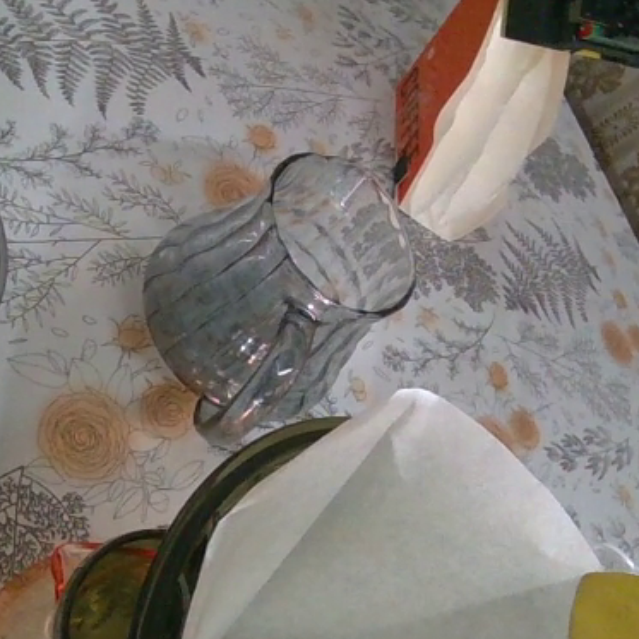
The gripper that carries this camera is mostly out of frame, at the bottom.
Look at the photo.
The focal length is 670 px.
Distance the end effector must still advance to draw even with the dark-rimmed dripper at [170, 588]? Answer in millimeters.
Something like 10 millimeters.

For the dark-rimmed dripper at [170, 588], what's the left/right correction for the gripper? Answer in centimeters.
1.5 centimeters to the left.

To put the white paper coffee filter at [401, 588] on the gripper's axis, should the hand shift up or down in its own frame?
The gripper should go down.

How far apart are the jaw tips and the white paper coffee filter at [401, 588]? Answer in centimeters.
6.8 centimeters in a straight line.

